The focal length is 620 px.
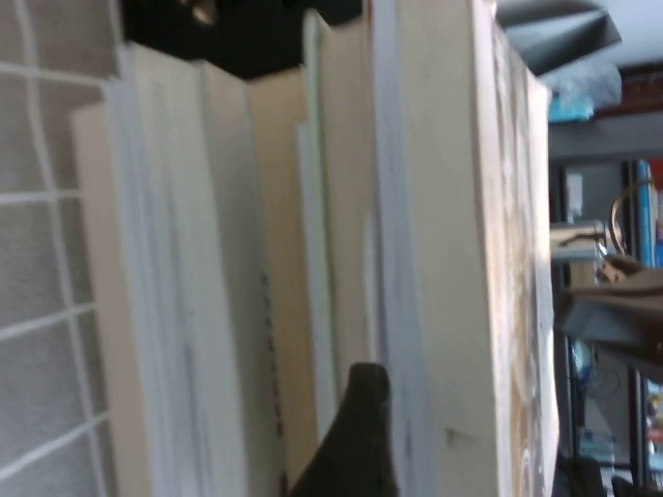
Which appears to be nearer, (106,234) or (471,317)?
(471,317)

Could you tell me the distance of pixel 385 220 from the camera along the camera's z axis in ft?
0.49

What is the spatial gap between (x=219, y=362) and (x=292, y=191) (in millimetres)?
63

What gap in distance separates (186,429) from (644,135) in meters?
3.06

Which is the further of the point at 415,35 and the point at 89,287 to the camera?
the point at 89,287

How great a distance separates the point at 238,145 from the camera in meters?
0.21

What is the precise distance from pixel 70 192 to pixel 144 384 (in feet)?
0.25

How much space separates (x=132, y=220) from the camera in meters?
0.19

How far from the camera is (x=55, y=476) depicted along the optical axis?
20.8 cm

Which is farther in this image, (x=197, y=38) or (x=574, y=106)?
(x=574, y=106)

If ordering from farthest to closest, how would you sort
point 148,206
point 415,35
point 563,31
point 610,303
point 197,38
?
point 563,31, point 610,303, point 197,38, point 148,206, point 415,35

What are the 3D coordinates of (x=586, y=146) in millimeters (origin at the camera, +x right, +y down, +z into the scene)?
(1191, -507, 2898)

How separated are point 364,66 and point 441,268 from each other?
58 millimetres

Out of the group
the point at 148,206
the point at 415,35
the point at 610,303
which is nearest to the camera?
the point at 415,35

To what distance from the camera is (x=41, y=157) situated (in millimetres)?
211

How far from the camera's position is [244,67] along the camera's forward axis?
23.8 centimetres

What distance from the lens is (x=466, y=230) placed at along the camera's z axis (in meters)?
0.14

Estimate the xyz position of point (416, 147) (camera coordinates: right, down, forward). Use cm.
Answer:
(2.0, -2.5, 14.3)

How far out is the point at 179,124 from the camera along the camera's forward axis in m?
0.19

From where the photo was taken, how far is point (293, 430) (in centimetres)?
22.4

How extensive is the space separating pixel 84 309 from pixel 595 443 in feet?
10.47

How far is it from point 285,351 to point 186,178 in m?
0.07

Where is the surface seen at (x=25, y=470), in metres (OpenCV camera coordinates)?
(-0.095, 0.067, 0.197)
